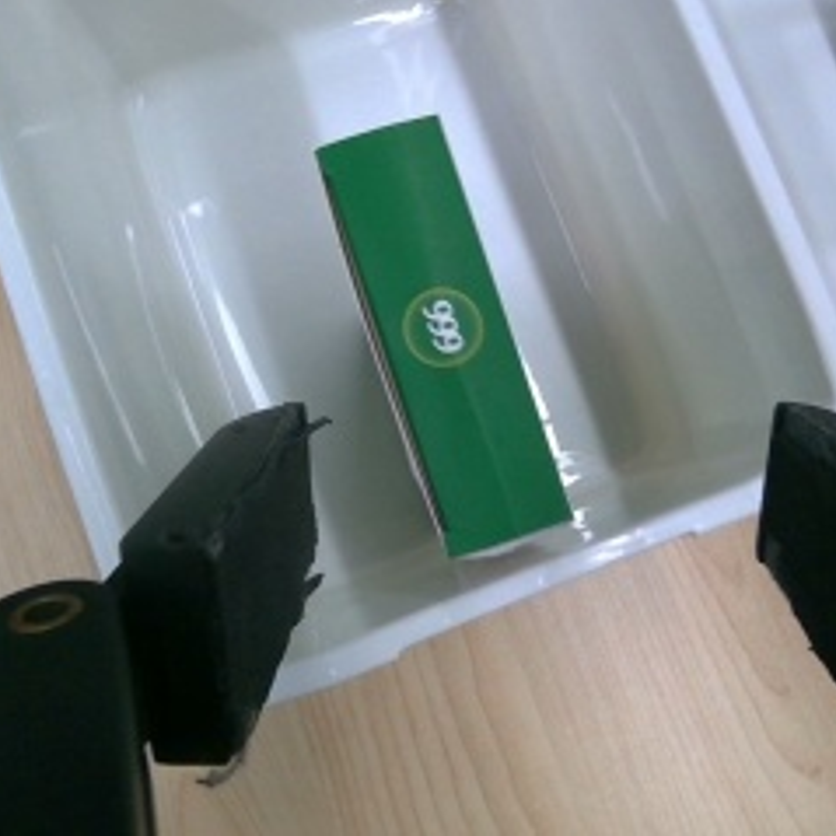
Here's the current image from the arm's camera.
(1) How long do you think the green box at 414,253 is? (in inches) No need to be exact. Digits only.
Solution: 3
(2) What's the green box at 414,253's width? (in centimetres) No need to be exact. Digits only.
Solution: 3
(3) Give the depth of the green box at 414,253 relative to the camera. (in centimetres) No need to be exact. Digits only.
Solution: 16
